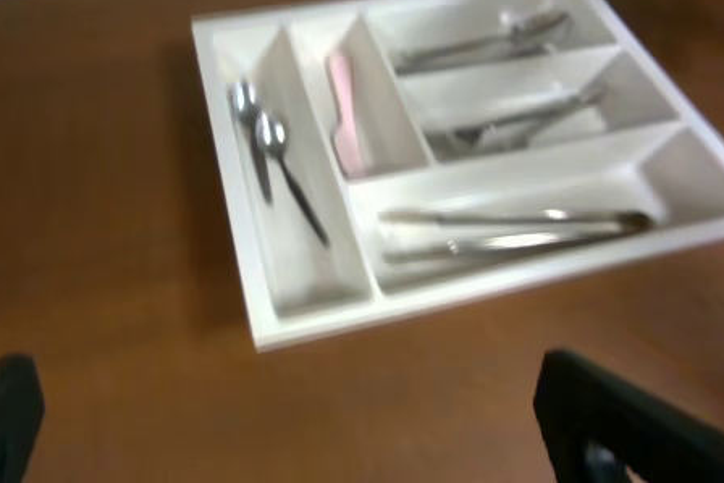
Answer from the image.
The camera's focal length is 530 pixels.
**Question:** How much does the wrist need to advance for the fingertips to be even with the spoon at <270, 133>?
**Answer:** 39.3 centimetres.

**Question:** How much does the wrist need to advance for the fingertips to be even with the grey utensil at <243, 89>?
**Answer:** 43.4 centimetres.

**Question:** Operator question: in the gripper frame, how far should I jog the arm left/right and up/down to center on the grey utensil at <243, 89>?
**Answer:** 4.8 centimetres left and 6.3 centimetres down.

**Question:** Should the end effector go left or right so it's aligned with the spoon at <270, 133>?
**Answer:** Left.

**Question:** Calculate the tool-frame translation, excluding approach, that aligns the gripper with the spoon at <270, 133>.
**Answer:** 2.1 centimetres left and 9.3 centimetres down.

